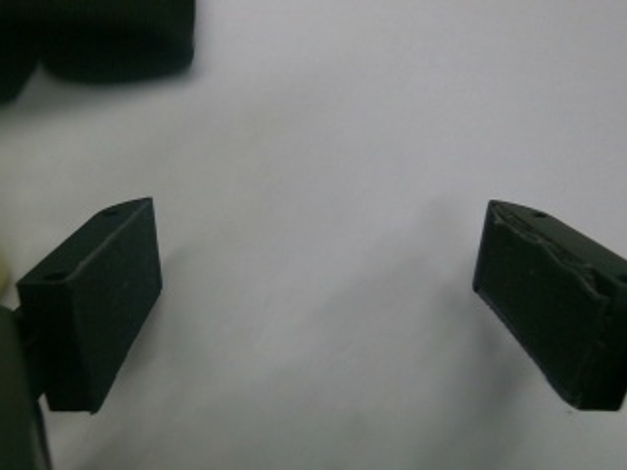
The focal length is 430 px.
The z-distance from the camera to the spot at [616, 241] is 12.0 cm.
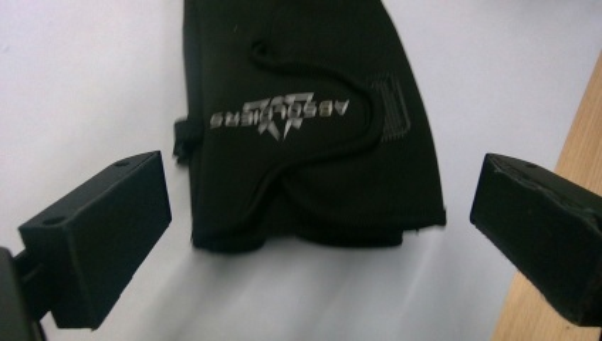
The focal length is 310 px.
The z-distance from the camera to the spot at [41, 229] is 5.2 cm.
